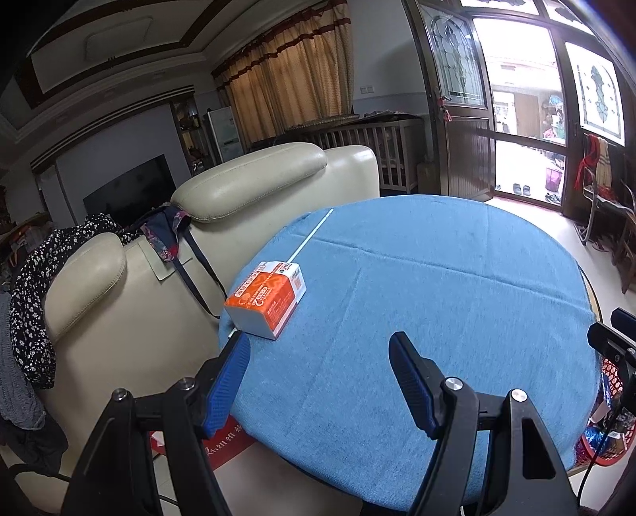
For this photo, is point 306,85 or point 292,187 closer to the camera? -> Point 292,187.
Is point 127,370 at a shallower depth than point 390,162? True or false? -> True.
What's the depth to point 398,270 (cm)? -> Around 47.9 cm.
Is point 485,197 further back in the scene than point 260,229? True or false? -> True.
